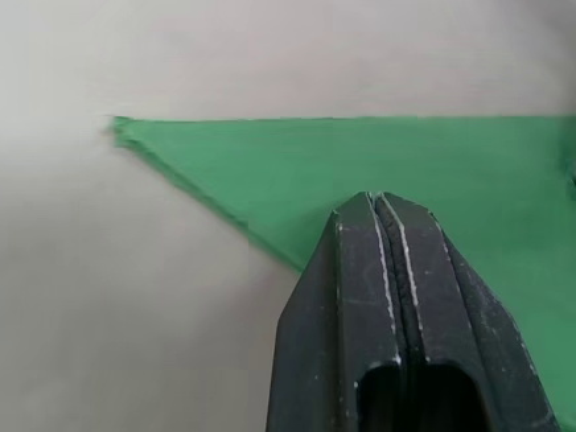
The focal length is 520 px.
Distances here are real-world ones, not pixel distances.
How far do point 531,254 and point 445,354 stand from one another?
0.196 ft

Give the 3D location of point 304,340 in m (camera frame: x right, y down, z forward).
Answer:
(0.002, 0.015, 0.063)

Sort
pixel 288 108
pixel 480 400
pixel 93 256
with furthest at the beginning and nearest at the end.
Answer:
pixel 288 108 > pixel 93 256 > pixel 480 400

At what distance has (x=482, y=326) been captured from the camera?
0.063 meters

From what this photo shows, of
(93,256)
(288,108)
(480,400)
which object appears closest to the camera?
(480,400)

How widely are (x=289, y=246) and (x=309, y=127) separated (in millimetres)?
33

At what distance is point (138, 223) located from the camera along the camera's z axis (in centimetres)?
10.4

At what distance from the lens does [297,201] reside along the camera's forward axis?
107mm

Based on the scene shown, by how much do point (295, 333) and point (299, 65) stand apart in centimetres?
8.5

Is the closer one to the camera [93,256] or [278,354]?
[278,354]

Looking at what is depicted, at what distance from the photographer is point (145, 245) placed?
0.102m

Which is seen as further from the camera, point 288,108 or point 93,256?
point 288,108

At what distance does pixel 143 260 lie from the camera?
100mm

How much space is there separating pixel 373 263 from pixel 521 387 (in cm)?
2.3

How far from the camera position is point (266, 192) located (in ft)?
0.352

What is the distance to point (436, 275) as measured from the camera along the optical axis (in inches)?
2.64

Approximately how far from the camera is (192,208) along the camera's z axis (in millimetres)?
106

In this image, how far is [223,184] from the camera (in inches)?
4.24

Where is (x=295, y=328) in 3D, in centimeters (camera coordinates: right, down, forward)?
(0.1, 1.4, 6.5)

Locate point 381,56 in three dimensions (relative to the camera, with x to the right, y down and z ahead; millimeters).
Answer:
(25, -43, 137)

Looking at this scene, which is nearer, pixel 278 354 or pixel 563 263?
pixel 278 354

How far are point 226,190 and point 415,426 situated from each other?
0.199 ft

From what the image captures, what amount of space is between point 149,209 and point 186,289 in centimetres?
1.9
